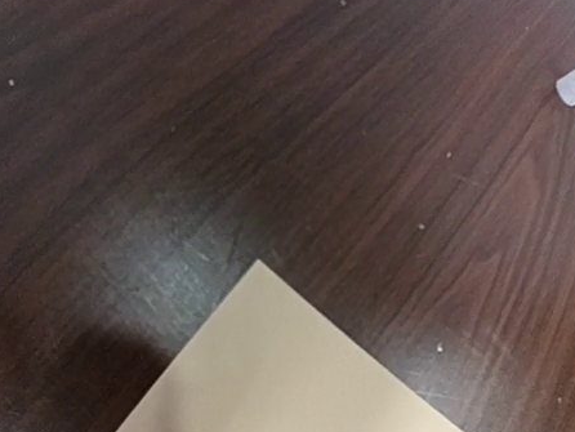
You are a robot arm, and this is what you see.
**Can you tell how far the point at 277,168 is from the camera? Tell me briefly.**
It's roughly 15.8 centimetres from the lens.

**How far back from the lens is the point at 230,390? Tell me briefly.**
It's 12.9 centimetres away.

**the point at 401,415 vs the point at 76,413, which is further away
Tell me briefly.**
The point at 401,415 is further.

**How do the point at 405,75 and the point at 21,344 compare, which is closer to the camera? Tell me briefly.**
The point at 21,344.

